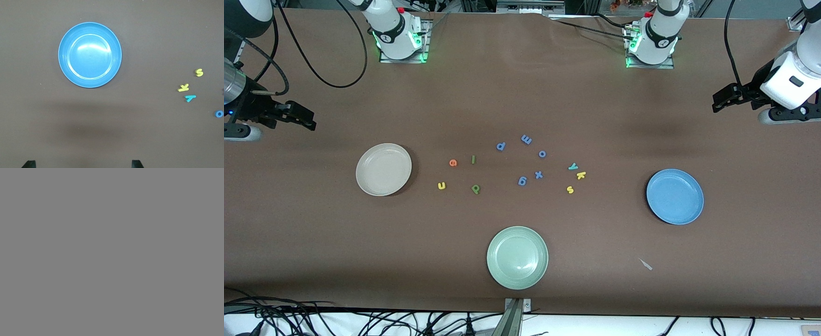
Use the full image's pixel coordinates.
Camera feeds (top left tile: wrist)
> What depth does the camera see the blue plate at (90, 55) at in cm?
51.9
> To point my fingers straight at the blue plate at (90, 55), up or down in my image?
up
